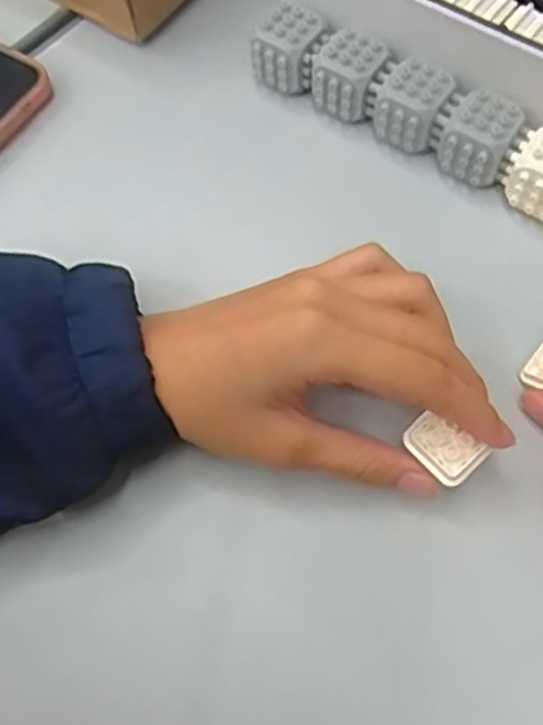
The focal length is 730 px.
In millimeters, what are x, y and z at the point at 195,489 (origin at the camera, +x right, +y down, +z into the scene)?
(-31, 52, 302)

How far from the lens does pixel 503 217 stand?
13.95 inches

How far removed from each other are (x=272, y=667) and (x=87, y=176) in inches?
10.21

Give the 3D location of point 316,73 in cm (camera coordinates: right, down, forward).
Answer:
(2.3, -14.4, 36.3)

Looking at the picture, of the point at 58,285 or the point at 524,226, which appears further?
the point at 524,226

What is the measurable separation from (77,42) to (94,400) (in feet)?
0.800

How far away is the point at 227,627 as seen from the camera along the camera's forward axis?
0.277m

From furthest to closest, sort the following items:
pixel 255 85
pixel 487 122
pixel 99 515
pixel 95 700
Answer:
pixel 255 85
pixel 487 122
pixel 99 515
pixel 95 700

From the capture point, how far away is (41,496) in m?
0.270

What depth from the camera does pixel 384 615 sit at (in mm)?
271

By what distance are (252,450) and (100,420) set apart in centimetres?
5.7

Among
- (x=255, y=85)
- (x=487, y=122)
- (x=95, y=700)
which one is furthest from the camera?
(x=255, y=85)

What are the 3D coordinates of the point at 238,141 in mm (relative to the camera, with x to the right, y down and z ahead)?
(-18, -120, 400)

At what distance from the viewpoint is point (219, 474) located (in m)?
0.303

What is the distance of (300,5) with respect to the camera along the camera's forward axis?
367 mm

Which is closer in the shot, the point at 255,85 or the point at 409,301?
the point at 409,301

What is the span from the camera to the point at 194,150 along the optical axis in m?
0.399

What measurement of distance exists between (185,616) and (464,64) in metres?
0.274

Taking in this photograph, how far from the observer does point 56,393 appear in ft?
0.883

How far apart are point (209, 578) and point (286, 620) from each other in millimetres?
34

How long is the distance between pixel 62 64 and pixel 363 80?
171mm

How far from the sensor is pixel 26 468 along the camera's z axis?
0.266 meters

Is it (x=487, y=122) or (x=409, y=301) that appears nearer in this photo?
(x=409, y=301)
